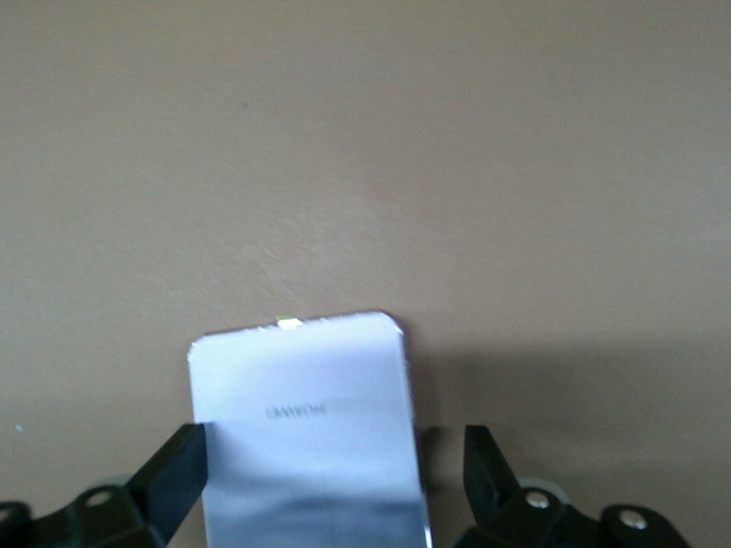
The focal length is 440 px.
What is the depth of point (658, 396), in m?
0.15
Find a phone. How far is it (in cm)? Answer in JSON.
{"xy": [303, 404], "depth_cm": 14.7}
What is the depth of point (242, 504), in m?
0.14
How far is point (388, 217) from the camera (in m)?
0.16
